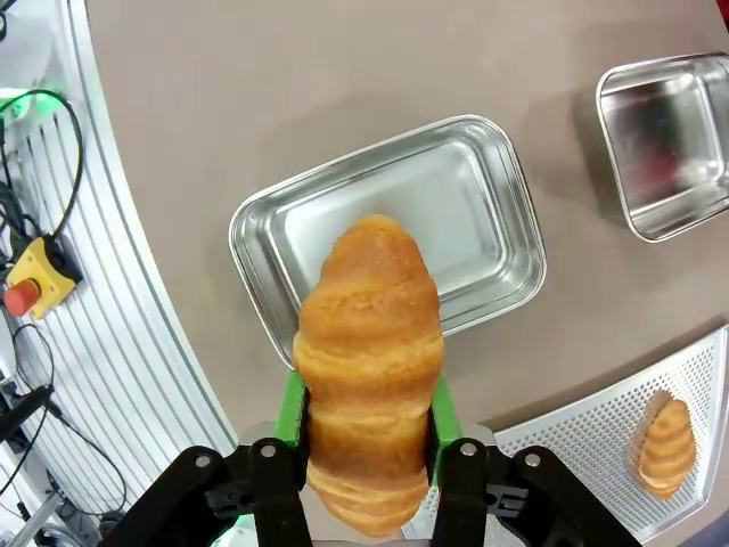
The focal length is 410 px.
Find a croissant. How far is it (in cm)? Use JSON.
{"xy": [367, 343], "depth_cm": 11.4}
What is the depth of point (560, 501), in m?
0.082
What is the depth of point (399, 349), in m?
0.114
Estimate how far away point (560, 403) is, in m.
0.337
